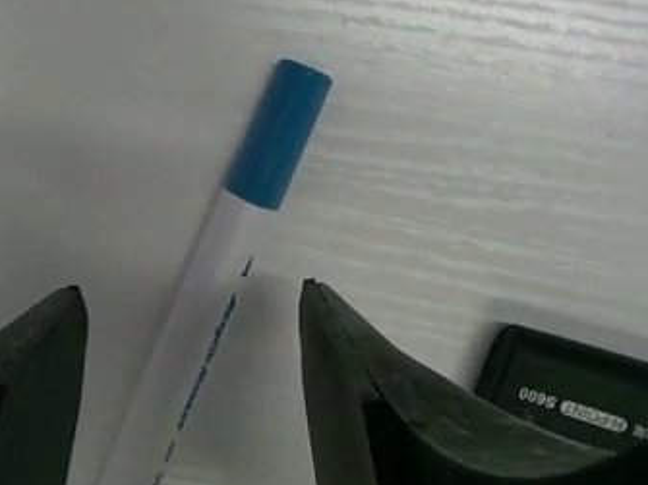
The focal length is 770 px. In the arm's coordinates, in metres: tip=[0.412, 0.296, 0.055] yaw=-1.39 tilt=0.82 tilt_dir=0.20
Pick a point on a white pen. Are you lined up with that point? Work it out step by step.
White pen: pixel (260, 174)
Spot straight below the gripper: (197, 287)
Gap right in the image ≈ 0.014 m
Gap up in the image ≈ 0.025 m
Image right, in the arm's axes = (cos(yaw), sin(yaw)) = (cos(-1.39), sin(-1.39)) = (0.180, -0.984)
Image up, in the arm's axes = (-sin(yaw), cos(yaw)) = (0.984, 0.180)
Move = gap right × image right + gap up × image up = 0.014 × (0.180, -0.984) + 0.025 × (0.984, 0.180) = (0.027, -0.009) m
New position = tip + move = (0.412, 0.296) + (0.027, -0.009) = (0.439, 0.287) m
Distance to move = √(0.027² + (-0.009)²) = 0.028 m
Lined up (within 0.02 m)? 0.028 ≥ 0.02, so no
